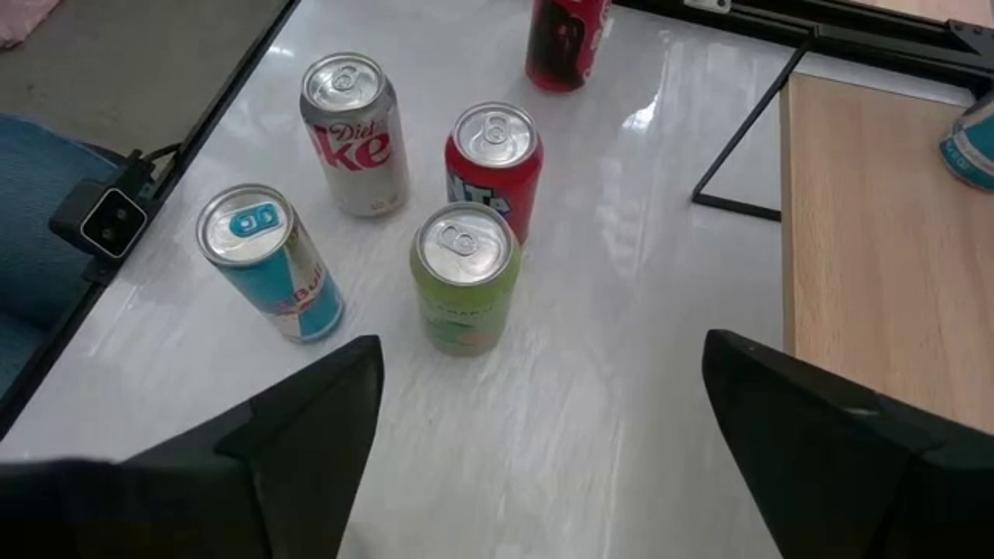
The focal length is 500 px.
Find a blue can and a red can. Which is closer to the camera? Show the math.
Blue can: pixel (253, 239), depth ≈ 26.8 cm
Red can: pixel (494, 142), depth ≈ 31.8 cm
Comparison: 26.8 < 31.8
Closer: blue can
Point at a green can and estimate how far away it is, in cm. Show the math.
Location: (463, 249)
Edges: (415, 278), (516, 278)
Apparent span = 516 - 415 = 101 px
True span ≈ 5.9 cm
Depth = focal length · true span / apparent span = 500 · 5.9 / 101 = 29.2 cm
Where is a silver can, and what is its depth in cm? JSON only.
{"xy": [350, 111], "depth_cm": 32.3}
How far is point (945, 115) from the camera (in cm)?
32.0
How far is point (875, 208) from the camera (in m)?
0.288
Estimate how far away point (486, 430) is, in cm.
36.7
